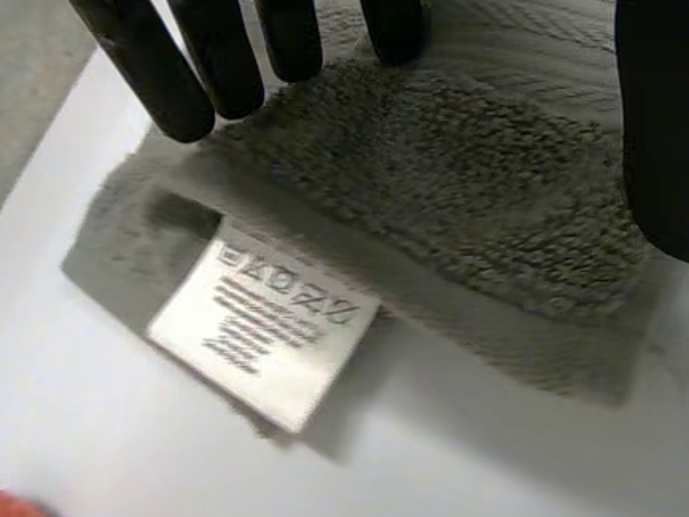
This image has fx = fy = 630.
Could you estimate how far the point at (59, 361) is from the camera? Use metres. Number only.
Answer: 0.28
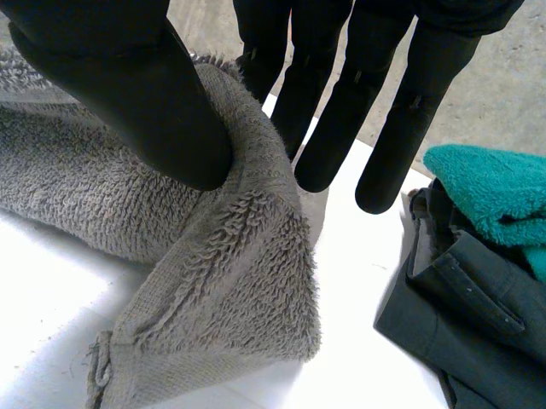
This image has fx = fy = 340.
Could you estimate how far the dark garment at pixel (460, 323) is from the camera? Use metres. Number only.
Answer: 0.22
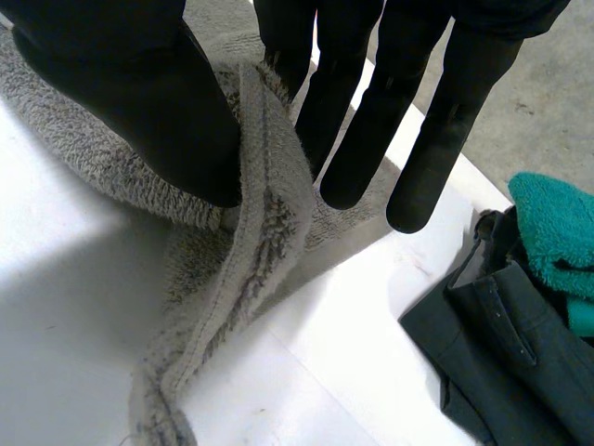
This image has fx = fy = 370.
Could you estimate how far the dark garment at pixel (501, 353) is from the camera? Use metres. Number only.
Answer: 0.23
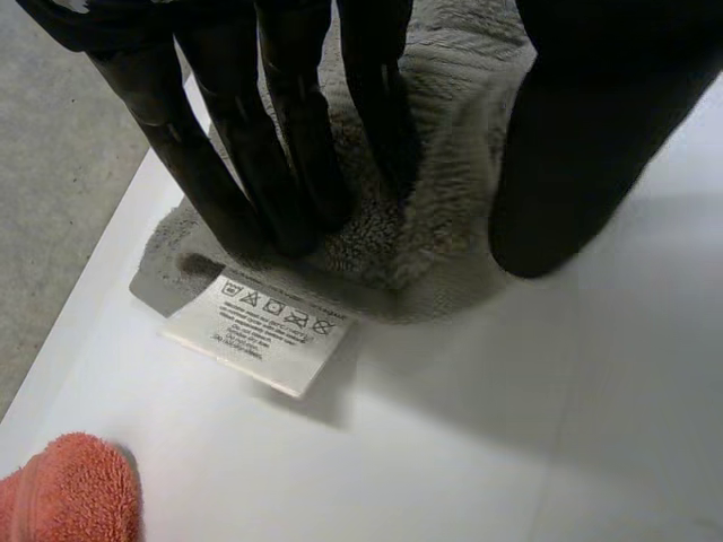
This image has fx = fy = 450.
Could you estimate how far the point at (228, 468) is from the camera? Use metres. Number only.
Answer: 0.16
